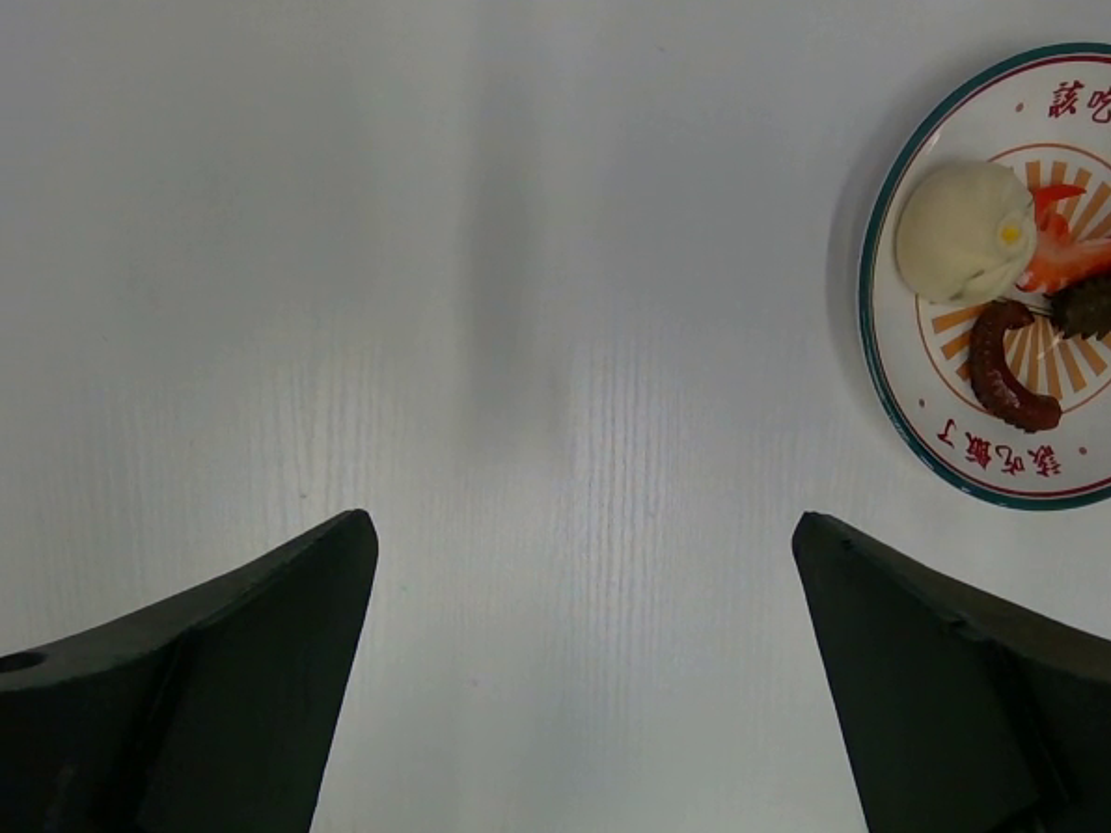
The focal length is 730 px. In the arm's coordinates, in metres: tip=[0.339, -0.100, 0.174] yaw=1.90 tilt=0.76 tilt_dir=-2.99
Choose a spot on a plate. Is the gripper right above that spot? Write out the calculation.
Plate: pixel (1095, 116)
Spot straight below the gripper: (529, 440)
Gap right in the picture ≈ 0.245 m
Gap up in the picture ≈ 0.145 m
Picture right, in the arm's axes = (cos(yaw), sin(yaw)) = (cos(1.90), sin(1.90)) = (-0.323, 0.946)
Picture up, in the arm's axes = (-sin(yaw), cos(yaw)) = (-0.946, -0.323)
Move = gap right × picture right + gap up × picture up = 0.245 × (-0.323, 0.946) + 0.145 × (-0.946, -0.323) = (-0.216, 0.185) m
Target = tip + move = (0.339, -0.100) + (-0.216, 0.185) = (0.123, 0.085) m
Distance to move = √((-0.216)² + 0.185²) = 0.284 m
Lined up (within 0.02 m)? 0.284 ≥ 0.02, so no
